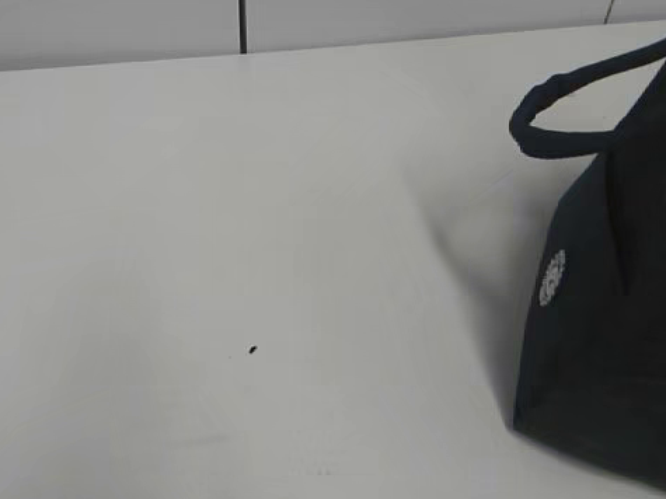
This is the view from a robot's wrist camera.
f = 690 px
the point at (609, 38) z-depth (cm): 62.6
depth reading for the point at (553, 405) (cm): 33.6
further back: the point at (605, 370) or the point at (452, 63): point at (452, 63)
